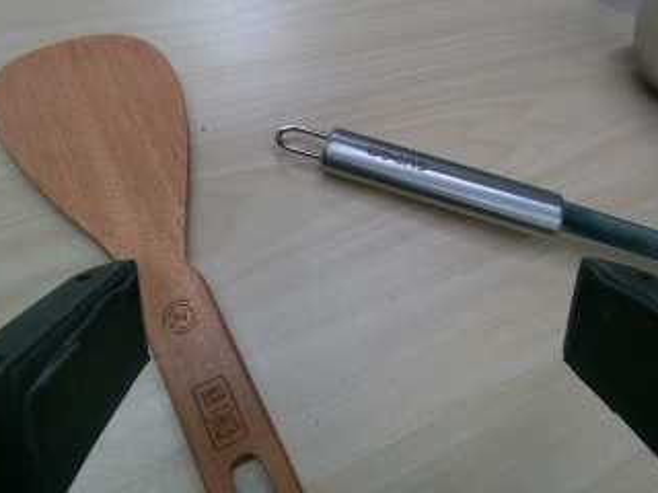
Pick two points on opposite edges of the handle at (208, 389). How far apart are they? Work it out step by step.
Real span ≈ 7.4 cm
Edge pixels: (150, 261), (241, 461)
Span in pixels = sqrt((241 - 150)^2 + (461 - 261)^2) = 220 px
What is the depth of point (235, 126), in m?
0.201
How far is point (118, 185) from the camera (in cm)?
17.3
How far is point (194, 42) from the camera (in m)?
0.223
